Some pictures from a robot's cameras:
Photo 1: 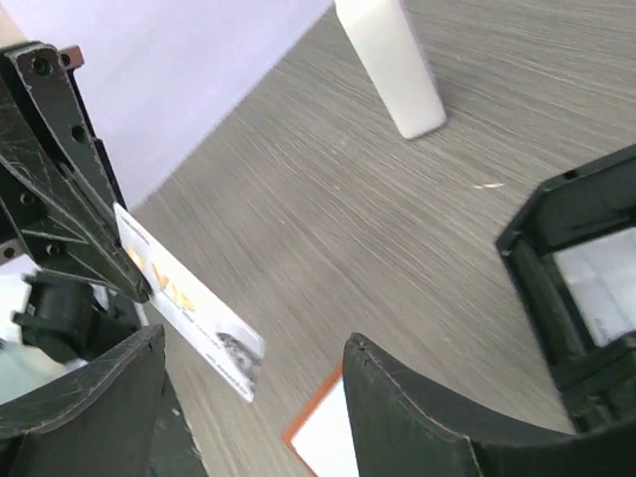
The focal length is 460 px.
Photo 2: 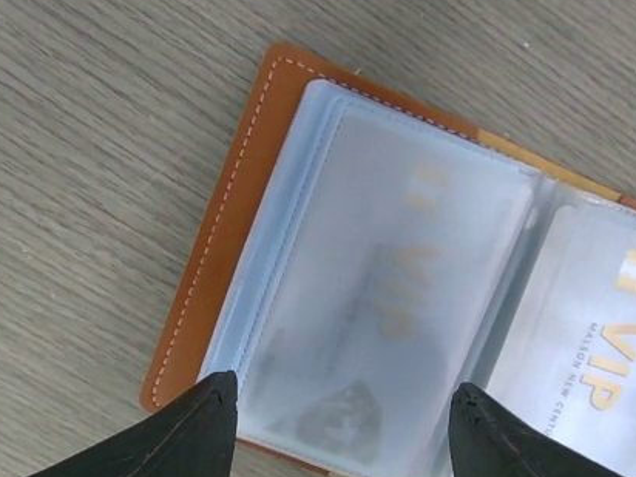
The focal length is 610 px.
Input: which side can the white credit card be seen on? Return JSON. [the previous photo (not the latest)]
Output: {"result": "left"}
